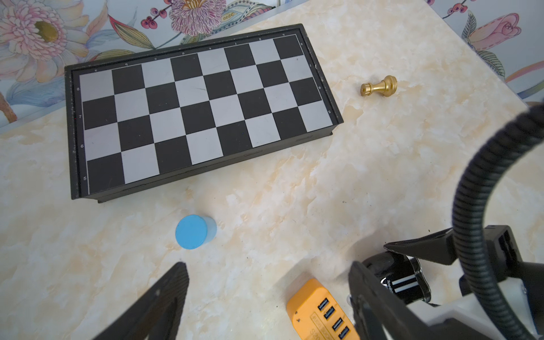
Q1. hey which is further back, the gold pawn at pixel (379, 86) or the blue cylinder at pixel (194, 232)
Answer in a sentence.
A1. In terms of distance to the camera, between the gold pawn at pixel (379, 86) and the blue cylinder at pixel (194, 232) the larger belongs to the gold pawn.

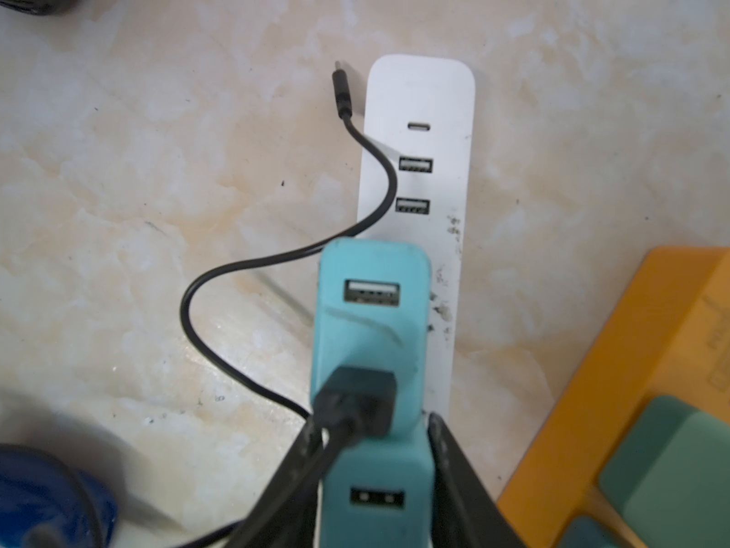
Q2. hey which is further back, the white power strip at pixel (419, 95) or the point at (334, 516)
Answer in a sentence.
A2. In terms of distance to the camera, between the white power strip at pixel (419, 95) and the point at (334, 516) the larger belongs to the white power strip at pixel (419, 95).

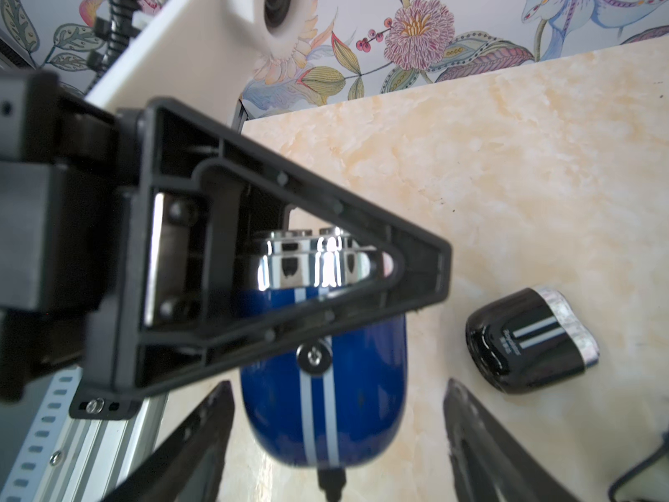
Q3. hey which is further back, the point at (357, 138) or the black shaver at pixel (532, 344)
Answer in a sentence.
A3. In terms of distance to the camera, between the point at (357, 138) and the black shaver at pixel (532, 344) the larger belongs to the point at (357, 138).

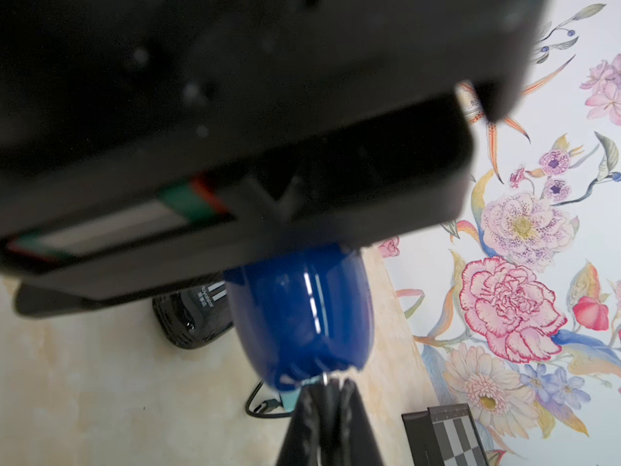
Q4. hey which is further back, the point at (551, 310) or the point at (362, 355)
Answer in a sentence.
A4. In terms of distance to the camera, between the point at (551, 310) and the point at (362, 355) the larger belongs to the point at (551, 310).

